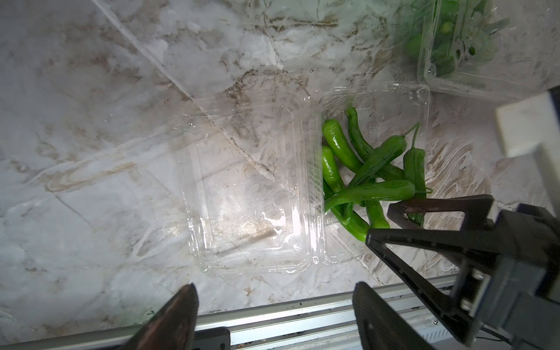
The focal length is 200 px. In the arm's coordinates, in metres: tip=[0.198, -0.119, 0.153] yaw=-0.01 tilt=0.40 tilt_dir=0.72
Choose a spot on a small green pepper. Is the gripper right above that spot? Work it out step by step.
Small green pepper: pixel (358, 227)
Going straight down, the gripper lands at: (240, 200)
Offset right in the image ≈ 0.123 m
Offset up in the image ≈ -0.026 m
Image right, in the arm's axes = (cos(yaw), sin(yaw)) = (cos(-0.01), sin(-0.01)) = (1.000, -0.010)
Image up, in the arm's axes = (-sin(yaw), cos(yaw)) = (0.010, 1.000)
Move = offset right · image right + offset up · image up = 0.123 · (1.000, -0.010) + (-0.026) · (0.010, 1.000) = (0.123, -0.027) m
Target = tip + move = (0.198, -0.119) + (0.123, -0.027) = (0.321, -0.146) m
Length of the move = √(0.123² + (-0.027)²) = 0.126 m
Lined up (within 0.02 m)? 0.126 ≥ 0.02, so no
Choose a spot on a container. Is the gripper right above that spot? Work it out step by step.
Container: pixel (391, 106)
Going straight down, the gripper lands at: (240, 200)
Offset right in the image ≈ 0.202 m
Offset up in the image ≈ 0.104 m
Image right, in the arm's axes = (cos(yaw), sin(yaw)) = (cos(-0.01), sin(-0.01)) = (1.000, -0.010)
Image up, in the arm's axes = (-sin(yaw), cos(yaw)) = (0.010, 1.000)
Move = offset right · image right + offset up · image up = 0.202 · (1.000, -0.010) + 0.104 · (0.010, 1.000) = (0.203, 0.102) m
Target = tip + move = (0.198, -0.119) + (0.203, 0.102) = (0.401, -0.017) m
Length of the move = √(0.203² + 0.102²) = 0.227 m
Lined up (within 0.02 m)? 0.227 ≥ 0.02, so no
